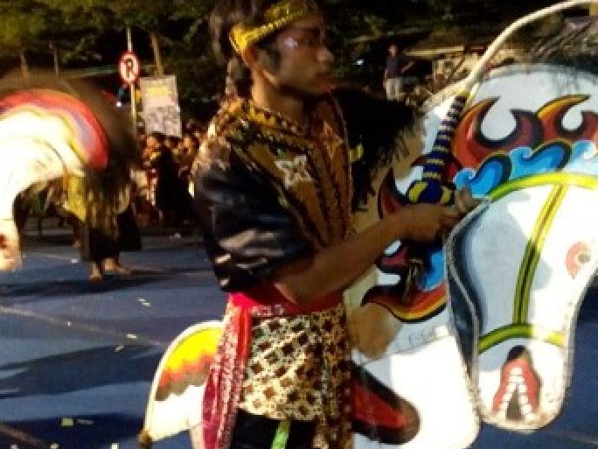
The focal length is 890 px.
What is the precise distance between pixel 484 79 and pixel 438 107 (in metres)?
0.12

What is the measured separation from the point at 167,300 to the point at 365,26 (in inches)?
298

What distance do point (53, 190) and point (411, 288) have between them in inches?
75.8

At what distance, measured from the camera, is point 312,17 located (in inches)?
73.2

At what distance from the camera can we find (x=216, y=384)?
6.55 ft

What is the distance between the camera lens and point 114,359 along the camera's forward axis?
583cm

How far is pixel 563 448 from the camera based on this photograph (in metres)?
3.87

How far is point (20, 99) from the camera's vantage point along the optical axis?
326 centimetres

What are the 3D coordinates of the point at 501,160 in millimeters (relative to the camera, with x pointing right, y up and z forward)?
(437, 138, 1940)

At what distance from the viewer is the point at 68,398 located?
5020 mm

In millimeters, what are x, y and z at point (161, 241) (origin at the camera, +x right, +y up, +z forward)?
(-1809, -218, 11695)

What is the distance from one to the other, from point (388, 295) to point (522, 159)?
43cm

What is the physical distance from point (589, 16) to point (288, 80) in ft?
2.54

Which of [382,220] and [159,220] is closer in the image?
[382,220]

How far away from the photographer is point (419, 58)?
41.2 feet

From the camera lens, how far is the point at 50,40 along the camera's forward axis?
17482 mm

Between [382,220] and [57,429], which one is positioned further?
[57,429]

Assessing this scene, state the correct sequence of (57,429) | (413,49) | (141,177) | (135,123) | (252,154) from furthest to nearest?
(413,49)
(141,177)
(57,429)
(135,123)
(252,154)

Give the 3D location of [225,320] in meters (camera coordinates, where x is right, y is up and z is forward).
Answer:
(-0.17, -0.22, 2.04)

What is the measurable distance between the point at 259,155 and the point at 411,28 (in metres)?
12.6

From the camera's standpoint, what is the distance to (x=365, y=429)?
203 cm

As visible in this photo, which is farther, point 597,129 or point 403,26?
point 403,26

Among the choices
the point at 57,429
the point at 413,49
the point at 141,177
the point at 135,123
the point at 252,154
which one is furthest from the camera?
the point at 413,49
